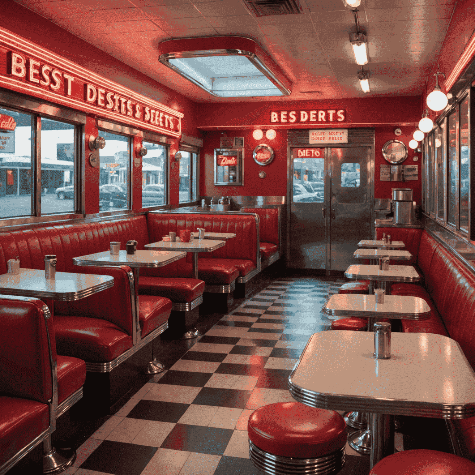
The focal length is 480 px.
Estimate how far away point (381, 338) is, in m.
1.94
